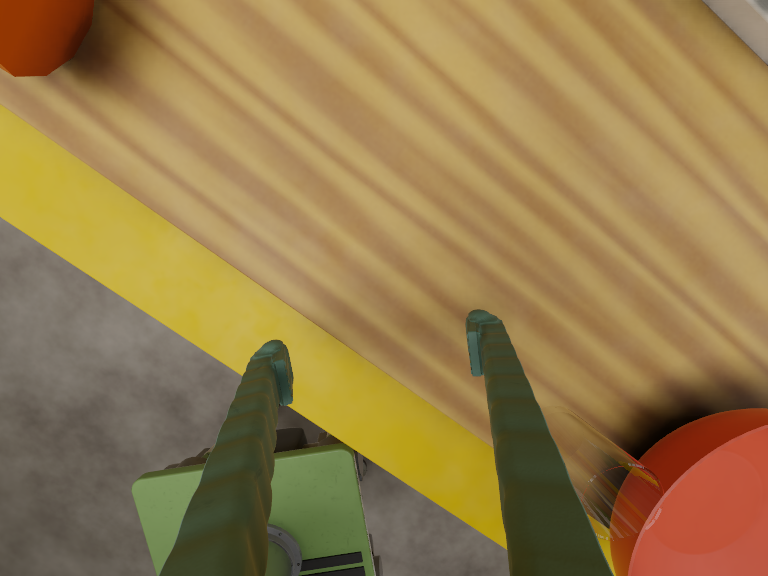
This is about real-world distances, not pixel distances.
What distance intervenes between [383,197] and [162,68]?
7.90 inches

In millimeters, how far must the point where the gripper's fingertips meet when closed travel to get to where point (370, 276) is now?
62

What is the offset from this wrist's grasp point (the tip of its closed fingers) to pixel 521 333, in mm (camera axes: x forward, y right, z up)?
(27, 130, 7)

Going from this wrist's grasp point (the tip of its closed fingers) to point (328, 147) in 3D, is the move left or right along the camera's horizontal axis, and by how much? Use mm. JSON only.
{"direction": "left", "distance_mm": 42}

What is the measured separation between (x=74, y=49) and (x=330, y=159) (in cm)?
20.9

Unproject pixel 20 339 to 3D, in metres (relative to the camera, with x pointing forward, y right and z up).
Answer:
(1.111, -1.448, -0.205)

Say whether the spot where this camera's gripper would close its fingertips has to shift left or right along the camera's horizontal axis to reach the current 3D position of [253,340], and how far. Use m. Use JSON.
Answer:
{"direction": "left", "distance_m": 0.142}

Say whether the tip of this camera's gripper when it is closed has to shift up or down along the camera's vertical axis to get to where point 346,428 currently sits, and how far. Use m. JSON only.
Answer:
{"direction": "down", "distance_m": 0.117}

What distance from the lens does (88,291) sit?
109.2 centimetres

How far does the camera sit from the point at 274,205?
0.775 ft

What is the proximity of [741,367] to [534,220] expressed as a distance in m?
0.25

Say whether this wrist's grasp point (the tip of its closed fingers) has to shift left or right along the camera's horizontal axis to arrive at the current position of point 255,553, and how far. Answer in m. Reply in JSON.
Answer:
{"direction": "left", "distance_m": 0.032}

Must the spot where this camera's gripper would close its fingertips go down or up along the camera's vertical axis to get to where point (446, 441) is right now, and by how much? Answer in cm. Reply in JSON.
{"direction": "down", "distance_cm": 13.5}

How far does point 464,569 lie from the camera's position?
4.251 feet

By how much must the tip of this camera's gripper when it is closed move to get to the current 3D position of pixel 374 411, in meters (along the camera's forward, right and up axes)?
(0.098, -0.007, -0.096)

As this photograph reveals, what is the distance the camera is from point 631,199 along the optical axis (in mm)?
242

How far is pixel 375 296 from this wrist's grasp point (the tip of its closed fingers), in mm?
46

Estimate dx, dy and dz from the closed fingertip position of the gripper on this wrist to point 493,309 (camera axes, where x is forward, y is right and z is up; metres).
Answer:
(0.024, 0.103, 0.030)

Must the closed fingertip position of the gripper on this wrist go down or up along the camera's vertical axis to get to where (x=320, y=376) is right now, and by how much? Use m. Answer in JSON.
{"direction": "down", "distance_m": 0.052}

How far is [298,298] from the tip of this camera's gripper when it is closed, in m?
0.08
